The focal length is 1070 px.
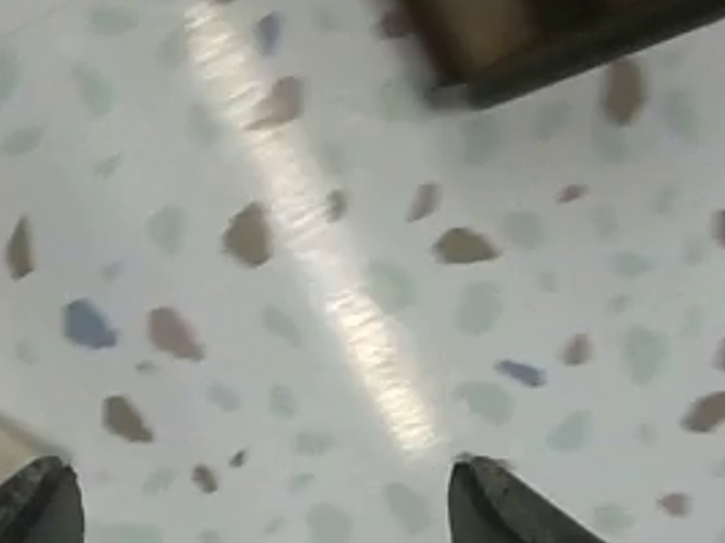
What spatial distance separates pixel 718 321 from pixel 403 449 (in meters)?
0.115

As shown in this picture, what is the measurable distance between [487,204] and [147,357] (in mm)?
117

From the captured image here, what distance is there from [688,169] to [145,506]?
0.678 feet

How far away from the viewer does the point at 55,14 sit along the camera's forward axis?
0.311 meters

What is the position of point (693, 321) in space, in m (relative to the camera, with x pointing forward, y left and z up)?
(0.366, -0.110, -0.017)

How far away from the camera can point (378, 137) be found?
1.103 feet

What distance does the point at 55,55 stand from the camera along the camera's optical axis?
31.2 centimetres

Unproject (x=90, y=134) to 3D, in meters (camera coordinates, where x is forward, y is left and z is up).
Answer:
(0.317, 0.081, 0.041)

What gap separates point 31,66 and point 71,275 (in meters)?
0.063

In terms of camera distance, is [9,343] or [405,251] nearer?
[9,343]

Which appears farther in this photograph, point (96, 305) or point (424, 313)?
point (424, 313)

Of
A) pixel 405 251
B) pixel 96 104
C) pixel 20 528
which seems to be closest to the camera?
pixel 20 528

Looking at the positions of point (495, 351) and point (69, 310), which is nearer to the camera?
point (69, 310)

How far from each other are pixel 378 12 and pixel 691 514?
0.200m

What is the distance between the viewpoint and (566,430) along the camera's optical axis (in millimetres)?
361

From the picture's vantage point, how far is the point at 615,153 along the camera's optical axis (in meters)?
0.354

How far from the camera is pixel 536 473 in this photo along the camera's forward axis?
1.183 feet

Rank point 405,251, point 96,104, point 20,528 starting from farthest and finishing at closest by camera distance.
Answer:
1. point 405,251
2. point 96,104
3. point 20,528

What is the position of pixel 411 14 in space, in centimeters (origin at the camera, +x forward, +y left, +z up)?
(33.0, -1.4, 7.7)

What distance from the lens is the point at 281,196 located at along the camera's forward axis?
1.088ft

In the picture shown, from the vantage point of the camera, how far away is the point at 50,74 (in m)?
0.313

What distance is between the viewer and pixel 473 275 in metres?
0.348

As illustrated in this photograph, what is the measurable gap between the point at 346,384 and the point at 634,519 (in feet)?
0.372
